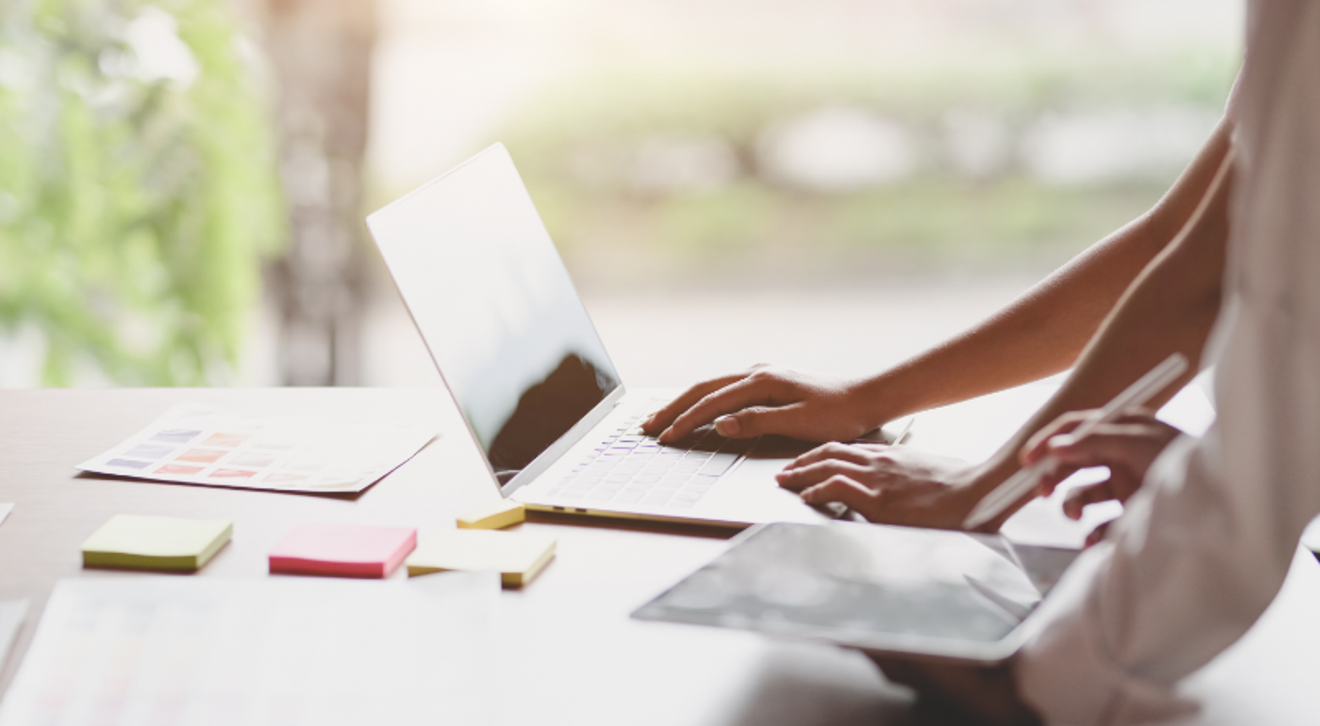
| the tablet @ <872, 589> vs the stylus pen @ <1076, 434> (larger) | The tablet |
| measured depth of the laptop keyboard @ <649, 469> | 1.110 metres |
